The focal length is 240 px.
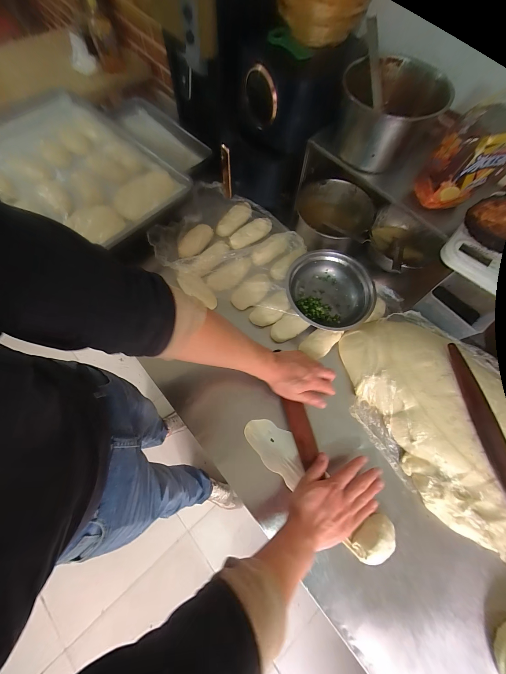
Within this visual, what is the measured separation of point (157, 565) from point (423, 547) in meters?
1.147

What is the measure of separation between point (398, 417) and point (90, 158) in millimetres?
996

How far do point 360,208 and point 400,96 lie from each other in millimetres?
216

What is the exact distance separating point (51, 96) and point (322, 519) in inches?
51.65

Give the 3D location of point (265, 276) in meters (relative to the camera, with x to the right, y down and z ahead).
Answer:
(0.034, -0.160, 0.650)

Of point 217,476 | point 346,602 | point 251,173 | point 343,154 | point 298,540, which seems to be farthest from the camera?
point 217,476

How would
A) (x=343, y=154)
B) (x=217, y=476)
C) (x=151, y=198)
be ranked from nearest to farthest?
(x=343, y=154), (x=151, y=198), (x=217, y=476)

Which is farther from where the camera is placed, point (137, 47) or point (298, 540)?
point (137, 47)

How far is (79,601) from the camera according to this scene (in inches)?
37.75

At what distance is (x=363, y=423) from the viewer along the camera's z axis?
20.74 inches

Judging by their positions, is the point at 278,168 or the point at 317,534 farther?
the point at 278,168

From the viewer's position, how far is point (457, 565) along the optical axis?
446 millimetres

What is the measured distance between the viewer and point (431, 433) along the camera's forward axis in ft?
1.487

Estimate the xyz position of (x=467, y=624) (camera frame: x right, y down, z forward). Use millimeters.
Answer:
(364, 489, 415)

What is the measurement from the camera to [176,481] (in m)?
0.798

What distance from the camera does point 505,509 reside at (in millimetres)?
425

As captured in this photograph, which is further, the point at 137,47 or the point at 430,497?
the point at 137,47

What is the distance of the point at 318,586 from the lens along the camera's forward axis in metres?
0.424

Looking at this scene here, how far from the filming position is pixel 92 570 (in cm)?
104.7

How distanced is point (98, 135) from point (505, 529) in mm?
1291

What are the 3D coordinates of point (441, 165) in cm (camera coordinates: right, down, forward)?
(32.6, -29.7, 42.5)

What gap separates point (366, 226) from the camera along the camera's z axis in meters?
0.593

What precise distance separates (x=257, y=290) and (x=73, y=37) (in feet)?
4.882
